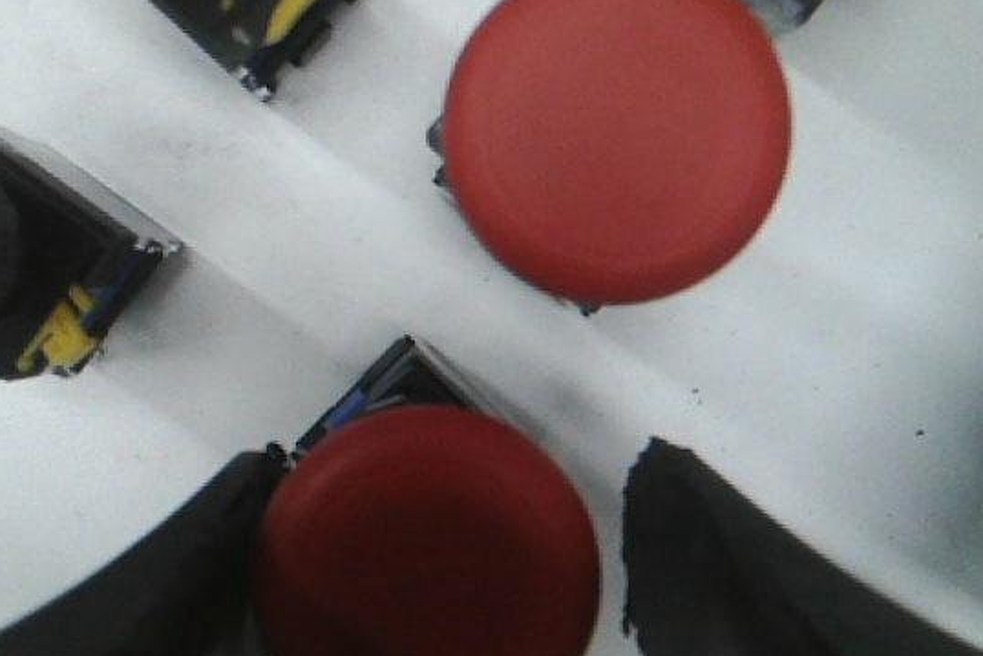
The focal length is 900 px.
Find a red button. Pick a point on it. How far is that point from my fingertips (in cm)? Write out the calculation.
Where the fingertips would meet: pixel (458, 562), depth ≈ 11.6 cm
Red button: pixel (616, 106), depth ≈ 9.8 cm
Forward = object depth - fingertip depth = 9.8 - 11.6 = -1.8 cm
Right of the fingertips ≈ 1.7 cm
Down from the fingertips ≈ -5.5 cm
Distance = √(forward² + right² + down²) = √((-1.8)² + 1.7² + (-5.5)²) = 6.0 cm
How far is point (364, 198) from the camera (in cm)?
17.4
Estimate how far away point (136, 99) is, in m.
0.17
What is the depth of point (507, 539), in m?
0.09
